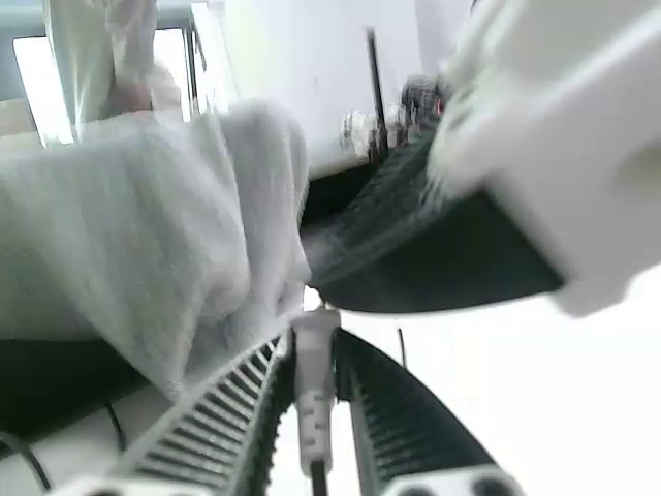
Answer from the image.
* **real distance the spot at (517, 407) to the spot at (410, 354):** 9.2 centimeters
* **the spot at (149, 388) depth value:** 38.8 centimeters
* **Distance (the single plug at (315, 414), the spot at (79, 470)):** 28.5 centimeters
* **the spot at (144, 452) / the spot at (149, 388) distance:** 33.9 centimeters
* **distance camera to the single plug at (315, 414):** 11.2 centimeters
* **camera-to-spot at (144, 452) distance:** 7.9 centimeters
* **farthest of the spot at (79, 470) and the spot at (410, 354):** the spot at (410, 354)
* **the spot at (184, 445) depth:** 8.3 centimeters
